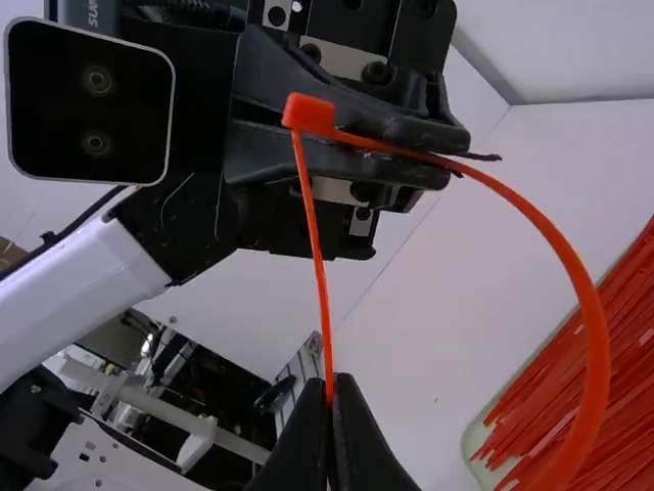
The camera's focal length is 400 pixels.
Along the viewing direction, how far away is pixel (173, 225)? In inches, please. 8.4
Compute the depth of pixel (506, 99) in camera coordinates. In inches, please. 31.8
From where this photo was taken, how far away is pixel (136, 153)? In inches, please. 5.0
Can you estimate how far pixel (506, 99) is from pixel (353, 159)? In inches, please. 34.0
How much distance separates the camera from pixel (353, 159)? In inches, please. 2.9
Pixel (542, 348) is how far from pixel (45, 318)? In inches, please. 18.4
